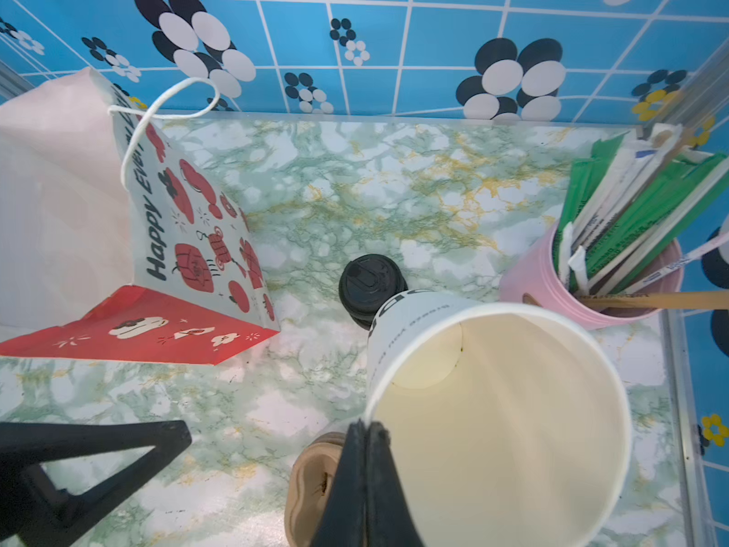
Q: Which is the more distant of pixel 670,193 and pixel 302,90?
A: pixel 302,90
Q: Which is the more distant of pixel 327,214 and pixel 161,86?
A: pixel 161,86
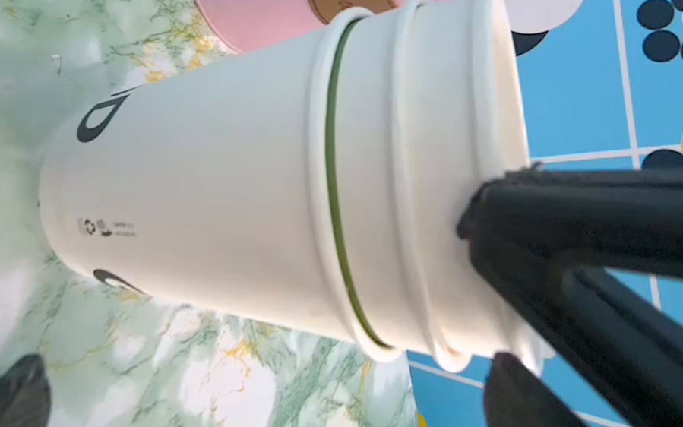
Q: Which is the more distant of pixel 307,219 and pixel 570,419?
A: pixel 307,219
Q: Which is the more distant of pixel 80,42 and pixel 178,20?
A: pixel 178,20
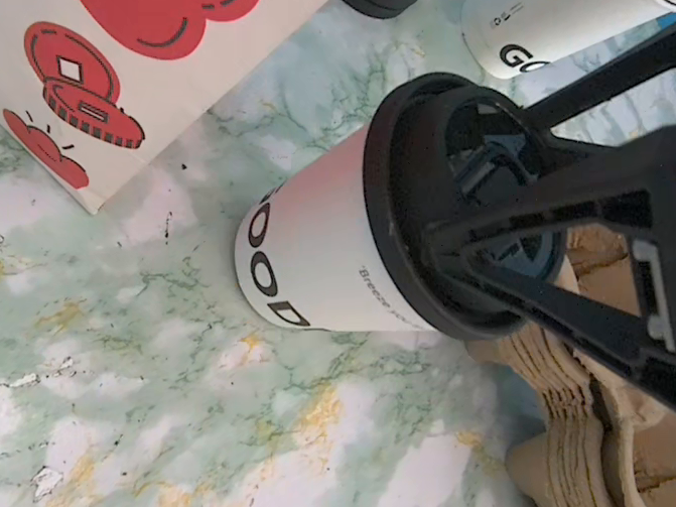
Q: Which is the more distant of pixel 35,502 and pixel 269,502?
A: pixel 269,502
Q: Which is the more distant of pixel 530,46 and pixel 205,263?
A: pixel 530,46
